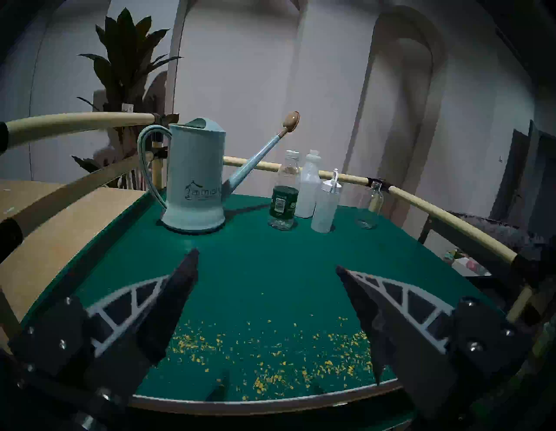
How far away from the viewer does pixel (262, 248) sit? 0.421 m
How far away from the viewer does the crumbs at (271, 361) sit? 0.211 m
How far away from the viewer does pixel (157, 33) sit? 0.892 m
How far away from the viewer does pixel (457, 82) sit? 1.458 m
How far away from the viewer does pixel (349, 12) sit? 1.167 m
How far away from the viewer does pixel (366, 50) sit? 1.287 m
